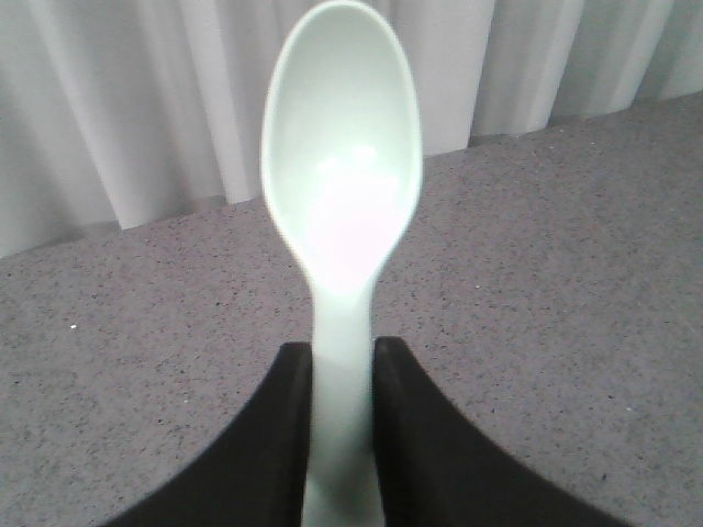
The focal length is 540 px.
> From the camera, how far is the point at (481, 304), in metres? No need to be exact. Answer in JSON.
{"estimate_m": 0.52}
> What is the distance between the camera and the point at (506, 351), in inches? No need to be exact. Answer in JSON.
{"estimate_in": 19}
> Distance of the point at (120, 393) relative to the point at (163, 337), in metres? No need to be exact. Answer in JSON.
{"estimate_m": 0.06}
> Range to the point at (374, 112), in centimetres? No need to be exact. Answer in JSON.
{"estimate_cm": 15}
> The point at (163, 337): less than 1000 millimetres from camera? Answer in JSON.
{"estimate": true}
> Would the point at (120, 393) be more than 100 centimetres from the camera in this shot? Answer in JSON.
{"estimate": false}
